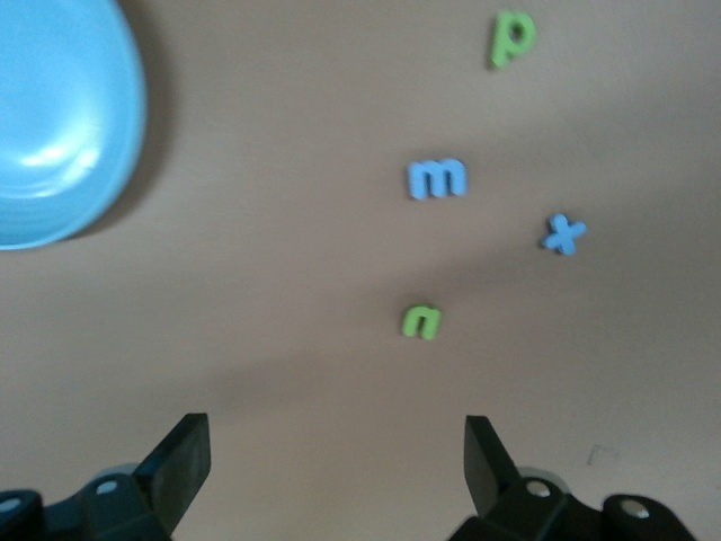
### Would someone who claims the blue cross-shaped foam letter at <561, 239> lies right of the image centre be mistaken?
no

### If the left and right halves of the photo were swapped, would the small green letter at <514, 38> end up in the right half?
no

